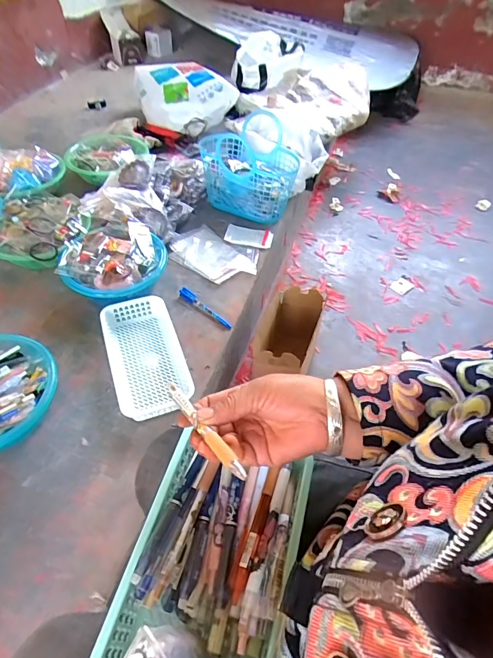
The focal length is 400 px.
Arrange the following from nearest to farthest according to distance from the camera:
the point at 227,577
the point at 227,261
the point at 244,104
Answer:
the point at 227,577 < the point at 227,261 < the point at 244,104

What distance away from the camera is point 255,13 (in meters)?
2.32

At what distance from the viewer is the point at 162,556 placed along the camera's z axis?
0.33 meters

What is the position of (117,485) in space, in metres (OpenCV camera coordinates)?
(-0.211, 0.255, 0.655)

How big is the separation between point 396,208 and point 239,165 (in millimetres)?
763

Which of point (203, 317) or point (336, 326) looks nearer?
point (203, 317)

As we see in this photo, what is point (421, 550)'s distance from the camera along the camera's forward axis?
17.3cm

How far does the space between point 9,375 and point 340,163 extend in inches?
64.77

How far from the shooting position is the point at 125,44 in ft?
6.74

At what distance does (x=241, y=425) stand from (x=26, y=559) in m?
0.45

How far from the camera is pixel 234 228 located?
110.1cm

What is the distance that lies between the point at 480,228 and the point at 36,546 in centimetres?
161.1

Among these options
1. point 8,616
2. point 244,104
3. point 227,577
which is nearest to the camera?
point 227,577

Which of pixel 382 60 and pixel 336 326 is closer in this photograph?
pixel 336 326

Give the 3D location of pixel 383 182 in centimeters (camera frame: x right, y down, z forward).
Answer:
(58.0, -61.9, 169.7)

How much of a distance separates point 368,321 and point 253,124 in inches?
25.93

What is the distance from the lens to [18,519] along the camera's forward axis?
1.999 ft

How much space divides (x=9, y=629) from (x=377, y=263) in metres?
1.26

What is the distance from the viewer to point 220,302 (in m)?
0.92

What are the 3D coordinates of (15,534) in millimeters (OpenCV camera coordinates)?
(-342, 304, 596)

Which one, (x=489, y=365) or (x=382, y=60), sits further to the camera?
(x=382, y=60)

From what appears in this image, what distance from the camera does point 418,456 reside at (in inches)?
9.47

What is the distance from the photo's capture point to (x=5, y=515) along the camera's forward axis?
61.2 centimetres
